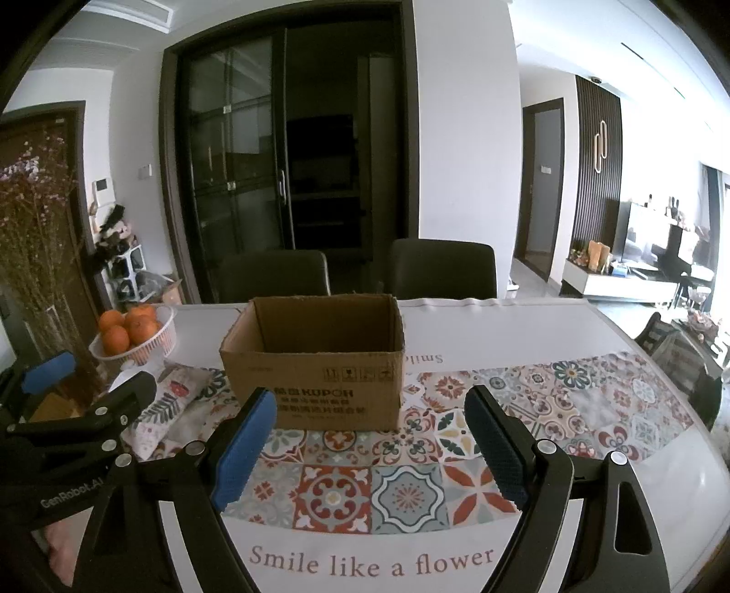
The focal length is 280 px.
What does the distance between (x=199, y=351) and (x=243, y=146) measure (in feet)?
4.430

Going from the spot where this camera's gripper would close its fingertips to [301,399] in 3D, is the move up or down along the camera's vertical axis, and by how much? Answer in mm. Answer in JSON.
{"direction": "down", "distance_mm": 73}

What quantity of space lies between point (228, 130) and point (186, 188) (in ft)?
1.508

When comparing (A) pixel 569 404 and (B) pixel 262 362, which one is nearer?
(B) pixel 262 362

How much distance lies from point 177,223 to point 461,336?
1775 millimetres

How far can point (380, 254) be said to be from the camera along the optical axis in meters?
1.763

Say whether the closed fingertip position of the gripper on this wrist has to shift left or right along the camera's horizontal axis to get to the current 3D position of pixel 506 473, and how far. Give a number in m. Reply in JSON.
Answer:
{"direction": "right", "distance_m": 0.044}

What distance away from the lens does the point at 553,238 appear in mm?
2508

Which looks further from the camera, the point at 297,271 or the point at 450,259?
the point at 450,259

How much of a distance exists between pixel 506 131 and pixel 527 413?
147.3cm

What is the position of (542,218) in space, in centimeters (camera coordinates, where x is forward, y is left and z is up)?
(302.5, -225.9, 124.8)

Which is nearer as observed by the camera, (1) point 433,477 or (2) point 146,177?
(1) point 433,477

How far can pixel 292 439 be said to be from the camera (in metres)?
0.370

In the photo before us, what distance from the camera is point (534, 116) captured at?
247.3cm

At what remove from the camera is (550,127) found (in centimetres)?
226.1

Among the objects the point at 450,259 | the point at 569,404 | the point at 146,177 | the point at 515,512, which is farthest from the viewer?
the point at 146,177

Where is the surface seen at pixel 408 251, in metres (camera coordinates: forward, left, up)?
(0.898, -0.128, 0.206)

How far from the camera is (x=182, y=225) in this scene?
4.842 feet

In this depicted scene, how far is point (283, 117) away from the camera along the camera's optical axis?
1.231 meters

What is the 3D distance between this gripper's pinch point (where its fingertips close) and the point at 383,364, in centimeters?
18.6

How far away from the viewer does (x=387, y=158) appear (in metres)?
1.466

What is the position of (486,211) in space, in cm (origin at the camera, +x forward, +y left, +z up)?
(139.8, -65.3, 57.3)

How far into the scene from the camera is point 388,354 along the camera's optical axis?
0.307m

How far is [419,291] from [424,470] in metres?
0.650

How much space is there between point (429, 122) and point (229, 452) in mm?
1530

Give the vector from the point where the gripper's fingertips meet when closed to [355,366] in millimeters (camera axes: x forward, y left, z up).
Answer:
(185, 17, -22)

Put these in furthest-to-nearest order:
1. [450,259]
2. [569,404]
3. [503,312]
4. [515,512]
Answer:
[450,259] → [503,312] → [569,404] → [515,512]
